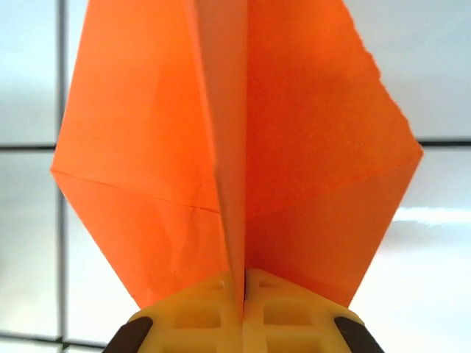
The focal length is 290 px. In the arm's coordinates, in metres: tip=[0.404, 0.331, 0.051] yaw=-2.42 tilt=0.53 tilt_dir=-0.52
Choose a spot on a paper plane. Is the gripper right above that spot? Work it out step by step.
Paper plane: at (309, 147)
Where the gripper would land: (256, 258)
Gap right in the picture ≈ 0.023 m
Gap up in the picture ≈ 0.048 m
Picture right, in the arm's axes = (cos(yaw), sin(yaw)) = (cos(-2.42), sin(-2.42)) = (-0.751, -0.661)
Picture up, in the arm's axes = (-sin(yaw), cos(yaw)) = (0.661, -0.751)
Move = gap right * picture right + gap up * picture up = 0.023 * (-0.751, -0.661) + 0.048 * (0.661, -0.751) = (0.014, -0.051) m
Target = tip + move = (0.404, 0.331) + (0.014, -0.051) = (0.418, 0.280) m
Distance to move = sqrt(0.014^2 + (-0.051)^2) = 0.053 m
Lined up (within 0.02 m)? 0.053 >= 0.02, so no
